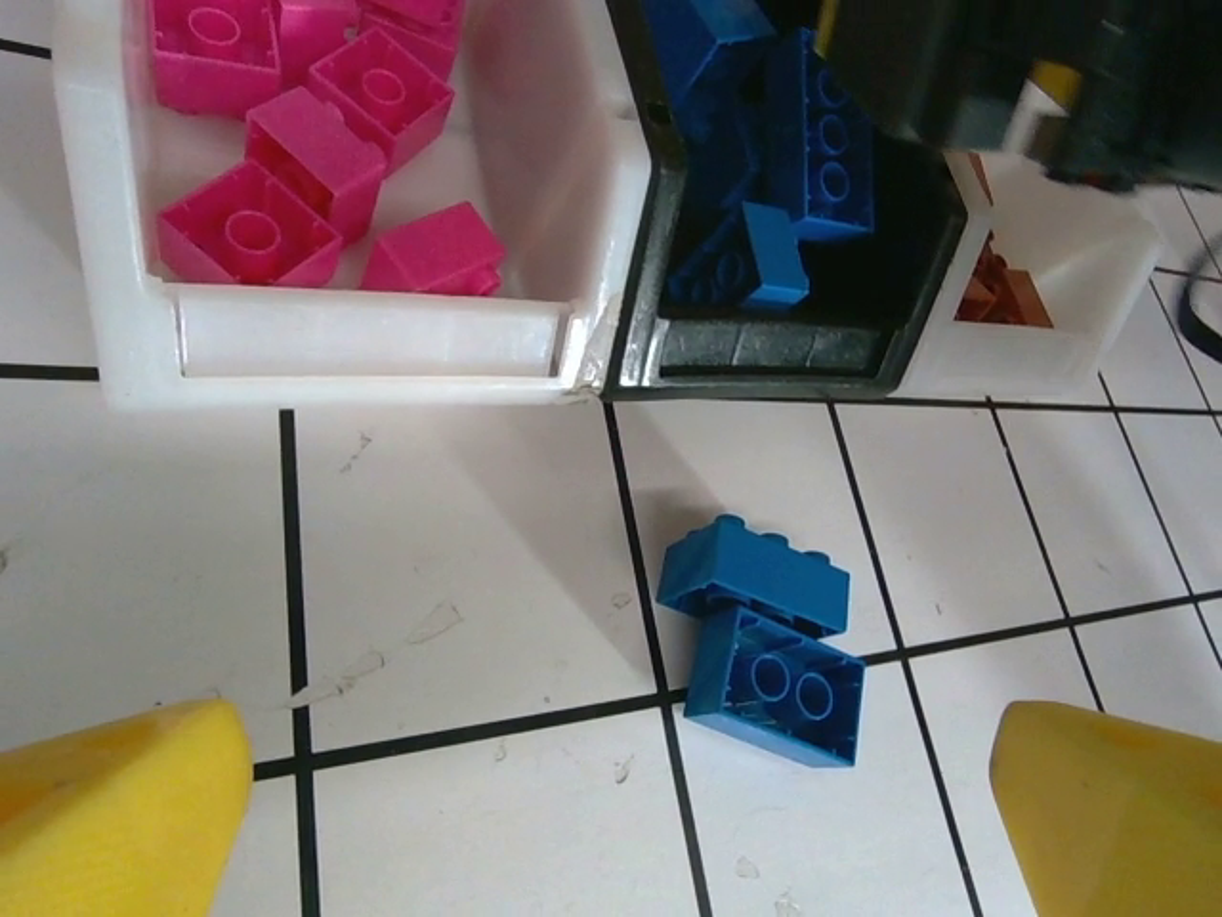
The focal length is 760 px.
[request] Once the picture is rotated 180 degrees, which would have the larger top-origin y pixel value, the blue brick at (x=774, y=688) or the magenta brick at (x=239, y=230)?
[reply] the magenta brick
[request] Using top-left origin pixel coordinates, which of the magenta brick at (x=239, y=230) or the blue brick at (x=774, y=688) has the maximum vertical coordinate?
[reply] the blue brick
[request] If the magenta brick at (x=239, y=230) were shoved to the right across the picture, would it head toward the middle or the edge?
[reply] the middle
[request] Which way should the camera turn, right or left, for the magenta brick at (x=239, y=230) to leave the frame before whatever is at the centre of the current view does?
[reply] right
